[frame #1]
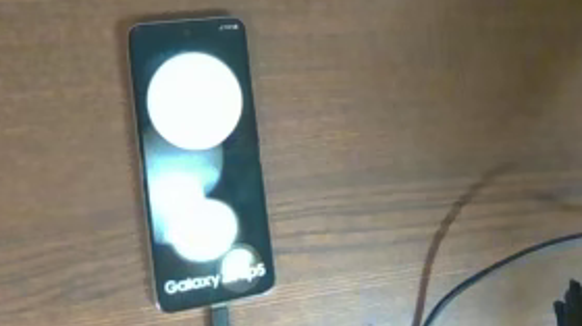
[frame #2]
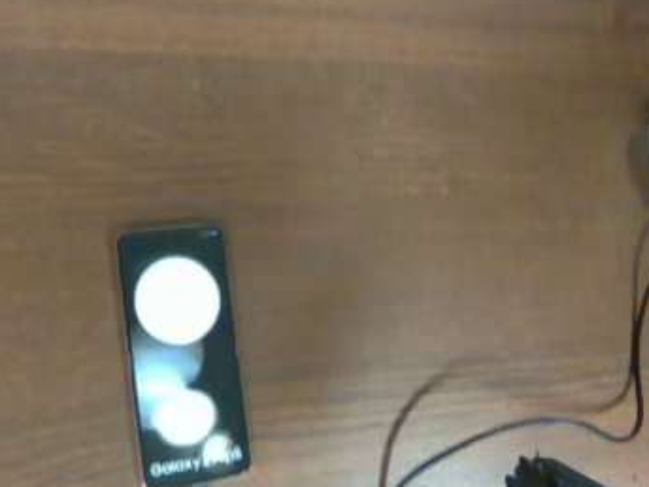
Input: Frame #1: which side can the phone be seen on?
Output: left
